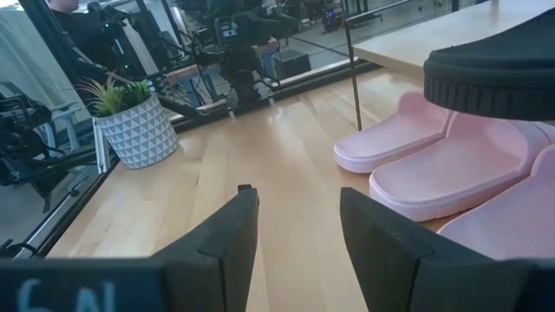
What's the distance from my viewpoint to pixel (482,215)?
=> Pixel (482,215) has a depth from the camera of 9.5 inches.
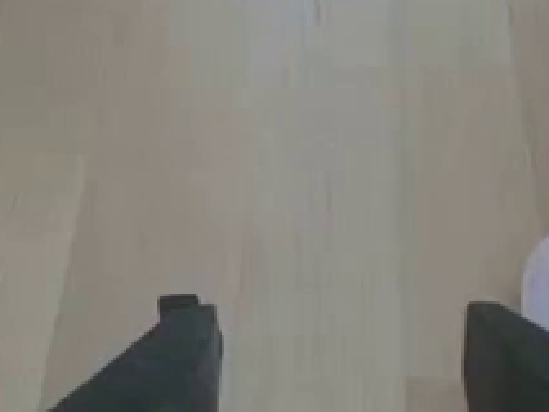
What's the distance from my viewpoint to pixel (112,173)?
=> Pixel (112,173) has a depth from the camera of 9.4 inches.
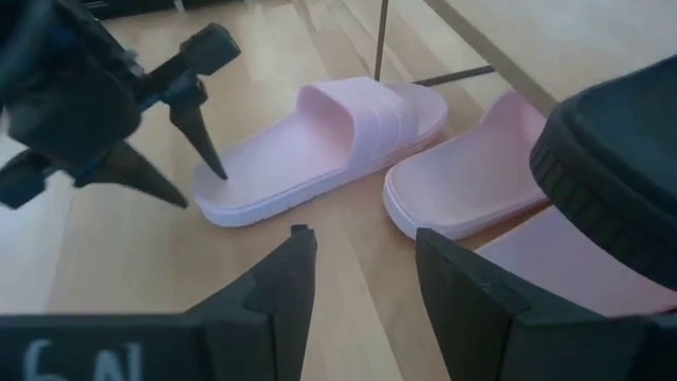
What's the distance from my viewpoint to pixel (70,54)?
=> Pixel (70,54) has a depth from the camera of 7.2 inches.
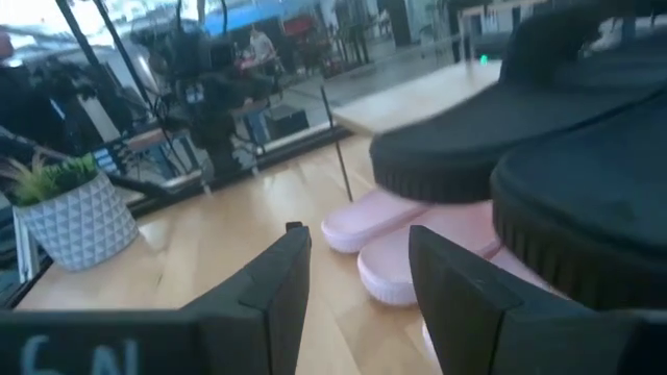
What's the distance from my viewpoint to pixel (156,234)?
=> Pixel (156,234) has a depth from the camera of 23.5 inches.
